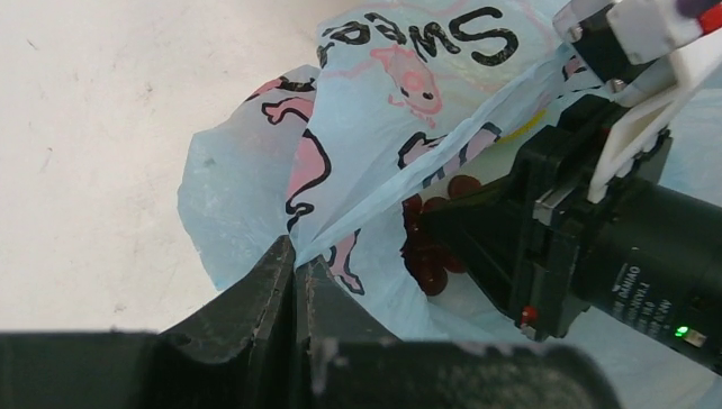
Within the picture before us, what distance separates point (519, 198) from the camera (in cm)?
21.1

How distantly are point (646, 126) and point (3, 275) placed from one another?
416mm

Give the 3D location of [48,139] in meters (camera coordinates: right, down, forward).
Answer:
(-0.262, -0.054, 0.383)

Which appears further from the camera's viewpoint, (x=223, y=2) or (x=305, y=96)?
(x=223, y=2)

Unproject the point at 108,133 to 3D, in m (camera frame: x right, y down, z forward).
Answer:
(-0.209, -0.059, 0.383)

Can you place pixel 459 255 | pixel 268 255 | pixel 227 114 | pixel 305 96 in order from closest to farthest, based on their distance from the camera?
pixel 268 255 → pixel 305 96 → pixel 459 255 → pixel 227 114

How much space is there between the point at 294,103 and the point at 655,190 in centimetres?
14.2

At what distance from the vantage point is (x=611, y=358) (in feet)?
1.01

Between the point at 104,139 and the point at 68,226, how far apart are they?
2.99 inches

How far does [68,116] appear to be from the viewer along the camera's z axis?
1.276 ft

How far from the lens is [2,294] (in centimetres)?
34.2

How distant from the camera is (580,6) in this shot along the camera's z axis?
0.15 m

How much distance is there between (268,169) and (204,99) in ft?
0.84

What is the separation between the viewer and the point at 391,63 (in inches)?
6.24

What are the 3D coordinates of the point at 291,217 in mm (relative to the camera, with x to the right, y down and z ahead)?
(-19, 3, 132)

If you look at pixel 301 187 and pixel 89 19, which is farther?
pixel 89 19

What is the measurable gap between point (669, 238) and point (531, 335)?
0.08m

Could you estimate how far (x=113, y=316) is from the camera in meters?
0.34

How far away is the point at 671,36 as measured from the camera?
5.59 inches

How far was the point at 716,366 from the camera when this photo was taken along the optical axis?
7.07 inches

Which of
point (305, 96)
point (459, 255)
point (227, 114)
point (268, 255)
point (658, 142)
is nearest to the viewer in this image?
point (268, 255)

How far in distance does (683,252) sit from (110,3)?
46.9 centimetres

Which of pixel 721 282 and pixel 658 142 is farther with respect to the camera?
pixel 658 142
